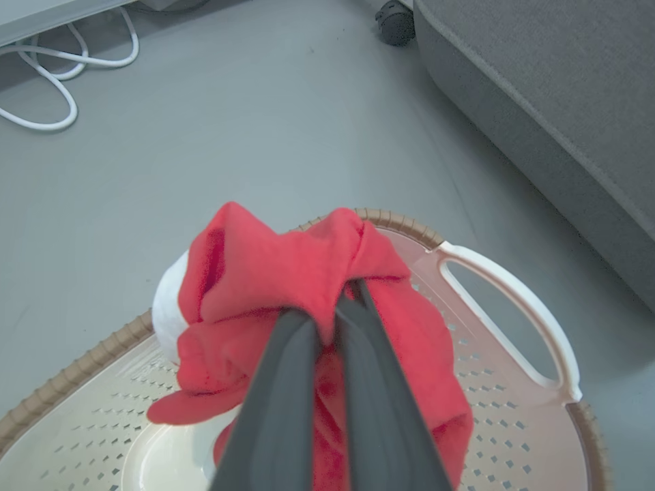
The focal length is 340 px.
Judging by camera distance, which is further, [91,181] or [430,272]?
[91,181]

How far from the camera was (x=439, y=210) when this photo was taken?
1.312ft

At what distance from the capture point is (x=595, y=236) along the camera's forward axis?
344 mm

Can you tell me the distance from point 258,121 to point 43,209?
0.250 m

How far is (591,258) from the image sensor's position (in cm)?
39.2

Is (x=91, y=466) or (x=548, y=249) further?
(x=548, y=249)

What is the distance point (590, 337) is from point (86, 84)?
26.23 inches

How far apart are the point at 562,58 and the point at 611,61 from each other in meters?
0.038

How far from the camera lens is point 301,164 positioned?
1.316ft

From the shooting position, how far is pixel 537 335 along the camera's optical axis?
348 mm

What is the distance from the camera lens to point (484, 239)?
1.286ft

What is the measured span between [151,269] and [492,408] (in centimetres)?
31.9

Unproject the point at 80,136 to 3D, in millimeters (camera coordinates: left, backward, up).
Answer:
(283, -378, 125)

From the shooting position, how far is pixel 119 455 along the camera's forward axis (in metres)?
0.242

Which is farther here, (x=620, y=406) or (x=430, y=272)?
(x=620, y=406)

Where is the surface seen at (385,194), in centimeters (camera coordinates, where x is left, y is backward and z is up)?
(-7.1, -40.0, 6.3)

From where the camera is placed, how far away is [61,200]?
0.347 metres
